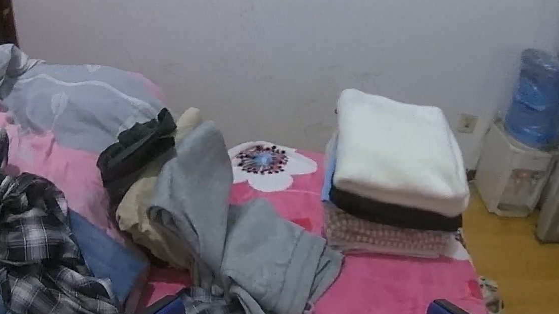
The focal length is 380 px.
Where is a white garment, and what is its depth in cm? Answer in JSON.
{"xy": [397, 154], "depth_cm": 60.0}
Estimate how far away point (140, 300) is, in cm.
58.6
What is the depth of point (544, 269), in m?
1.35
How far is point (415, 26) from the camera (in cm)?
134.1
